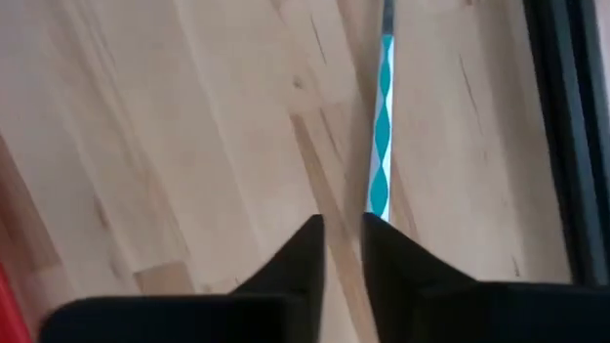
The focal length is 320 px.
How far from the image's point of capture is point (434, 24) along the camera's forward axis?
0.568 ft

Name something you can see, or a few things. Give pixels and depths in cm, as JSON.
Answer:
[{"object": "teal handle", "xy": [382, 132], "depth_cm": 18.2}]

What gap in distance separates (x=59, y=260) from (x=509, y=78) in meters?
0.308

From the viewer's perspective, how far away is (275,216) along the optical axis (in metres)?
0.201

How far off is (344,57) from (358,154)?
0.187 ft

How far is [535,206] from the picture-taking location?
0.186m

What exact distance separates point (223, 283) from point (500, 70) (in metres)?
0.214

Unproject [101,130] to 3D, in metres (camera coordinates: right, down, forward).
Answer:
(-0.127, -0.026, 0.199)

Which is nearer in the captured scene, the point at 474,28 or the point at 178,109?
the point at 474,28

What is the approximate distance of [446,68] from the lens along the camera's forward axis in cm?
17.6

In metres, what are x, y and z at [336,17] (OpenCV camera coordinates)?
(0.018, -0.087, 0.177)

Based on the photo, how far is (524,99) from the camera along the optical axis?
0.576ft

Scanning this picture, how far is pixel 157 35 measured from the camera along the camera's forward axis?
18.6 cm

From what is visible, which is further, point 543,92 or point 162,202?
point 162,202

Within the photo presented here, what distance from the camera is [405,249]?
0.076m

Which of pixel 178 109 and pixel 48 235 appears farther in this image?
pixel 48 235

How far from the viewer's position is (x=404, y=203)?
0.632 feet

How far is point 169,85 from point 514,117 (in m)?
0.203
